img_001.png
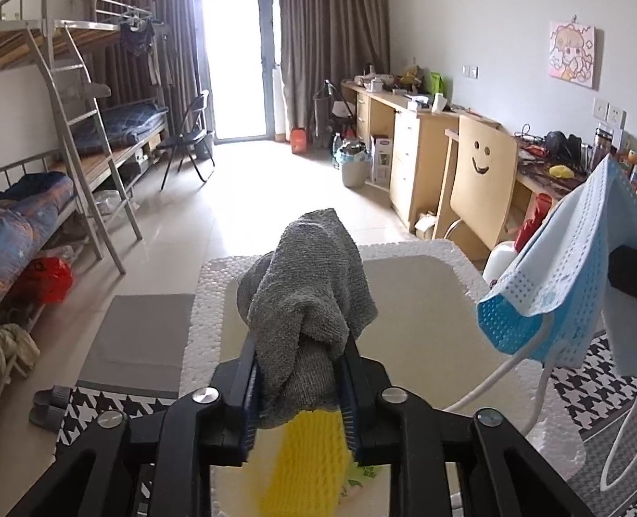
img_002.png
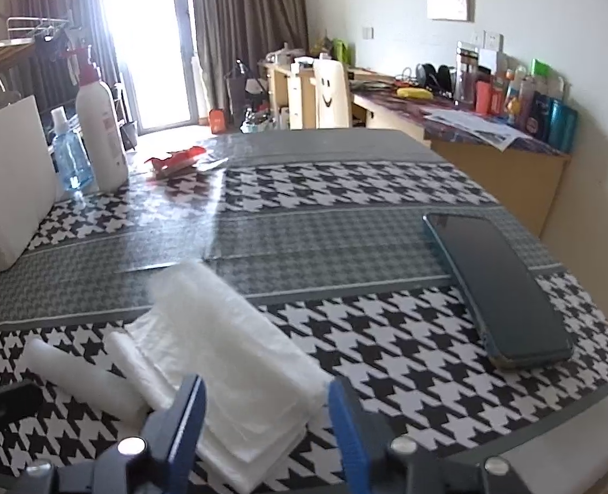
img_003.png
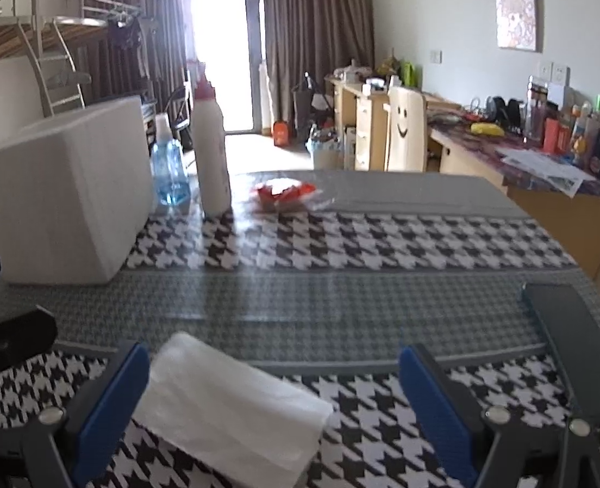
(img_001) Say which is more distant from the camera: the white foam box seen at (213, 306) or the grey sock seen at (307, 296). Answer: The white foam box.
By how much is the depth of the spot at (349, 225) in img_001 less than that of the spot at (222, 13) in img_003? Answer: 103.4 cm.
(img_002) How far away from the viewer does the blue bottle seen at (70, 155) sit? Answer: Around 36.3 cm.
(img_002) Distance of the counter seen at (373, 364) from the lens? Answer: Around 16.8 cm.
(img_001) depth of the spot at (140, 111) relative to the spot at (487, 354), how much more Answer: Around 246.9 cm.
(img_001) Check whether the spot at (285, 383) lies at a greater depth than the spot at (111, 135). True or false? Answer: False.
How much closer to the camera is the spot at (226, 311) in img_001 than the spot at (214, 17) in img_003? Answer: 288.2 cm.
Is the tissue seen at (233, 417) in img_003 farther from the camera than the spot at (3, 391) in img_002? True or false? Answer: True.
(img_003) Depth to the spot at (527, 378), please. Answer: Around 19.4 cm.
